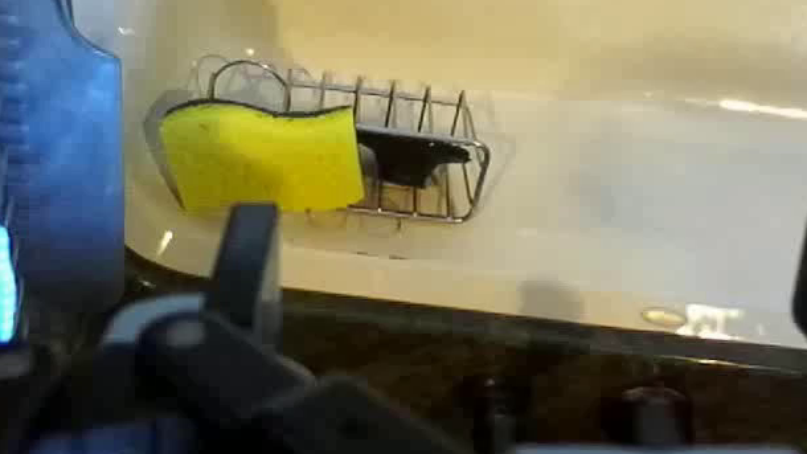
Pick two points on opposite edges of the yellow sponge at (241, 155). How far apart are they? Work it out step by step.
True size ≈ 11.7 cm
Edge pixels: (166, 156), (358, 154)
Apparent size = √((358 - 166)² + (156 - 154)²) = 192 px
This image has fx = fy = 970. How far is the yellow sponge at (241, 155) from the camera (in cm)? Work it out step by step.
Distance = focal length · true size / apparent size = 970 · 11.7 / 192 = 59.1 cm
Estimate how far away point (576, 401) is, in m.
0.638
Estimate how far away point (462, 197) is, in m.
0.651
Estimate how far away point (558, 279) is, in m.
0.634
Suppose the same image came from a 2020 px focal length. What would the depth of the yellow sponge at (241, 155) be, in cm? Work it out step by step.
Distance = focal length · true size / apparent size = 2020 · 11.7 / 192 = 123.1 cm
